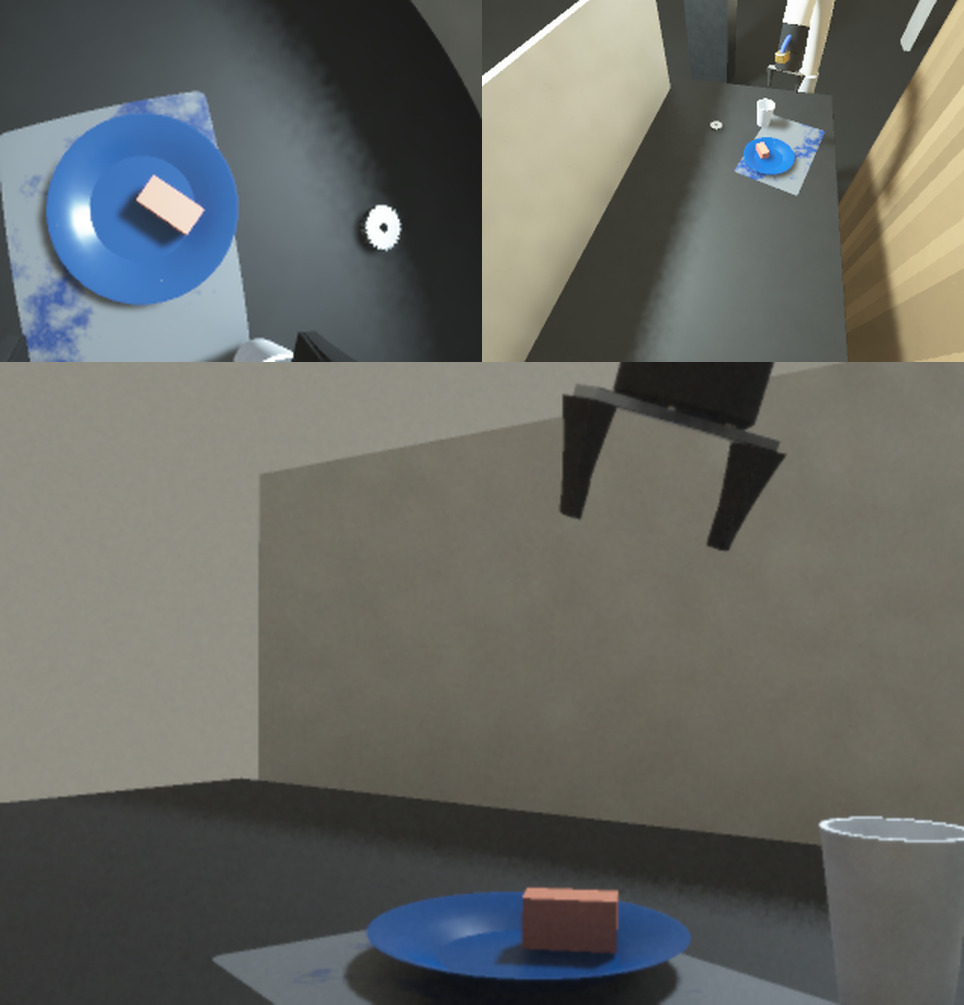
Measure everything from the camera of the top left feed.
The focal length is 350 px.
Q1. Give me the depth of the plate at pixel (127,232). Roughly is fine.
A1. Roughly 0.31m.

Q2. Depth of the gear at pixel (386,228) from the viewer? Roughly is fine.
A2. Roughly 0.36m.

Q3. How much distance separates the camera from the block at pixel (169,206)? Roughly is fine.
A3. Roughly 0.29m.

